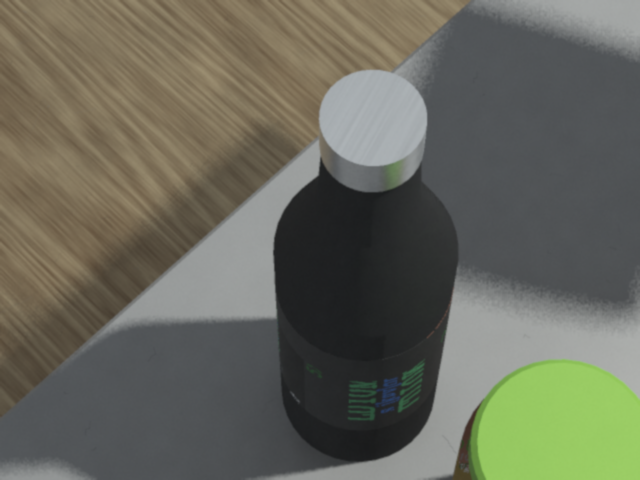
> Less than 40 in from the camera: is that where the bottle near (x=364, y=276) is?
Yes.
> need distance the spot at pixel (x=326, y=325) to the bottle near (x=364, y=276)
(Unit: inches) Roughly is fine. Reply in plain English.
It's about 1 in.
> Say the depth of the spot at pixel (x=361, y=6). (Unit: inches) Roughly is fine. Reply in plain English.
The spot at pixel (x=361, y=6) sits about 59 in away.
> Between the spot at pixel (x=369, y=380) and the spot at pixel (x=21, y=136), what's the distance in inches? Roughly is fine. Reply in plain English.
approx 34 in
